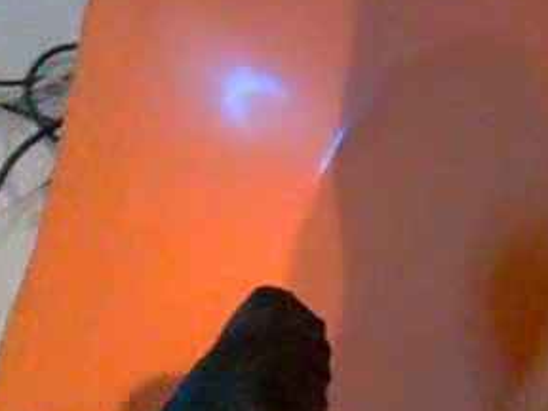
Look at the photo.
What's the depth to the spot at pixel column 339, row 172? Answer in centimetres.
Looks like 19.4 cm.
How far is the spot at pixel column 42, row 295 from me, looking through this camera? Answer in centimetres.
About 21.0 cm.
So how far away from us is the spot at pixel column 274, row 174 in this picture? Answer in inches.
It's roughly 8.2 in from the lens.
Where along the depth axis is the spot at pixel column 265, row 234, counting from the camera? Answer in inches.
The depth is 8.1 in.
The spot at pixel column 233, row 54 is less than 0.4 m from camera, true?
yes
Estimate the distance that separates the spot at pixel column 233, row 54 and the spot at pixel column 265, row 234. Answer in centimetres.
About 5.0 cm, straight-line.
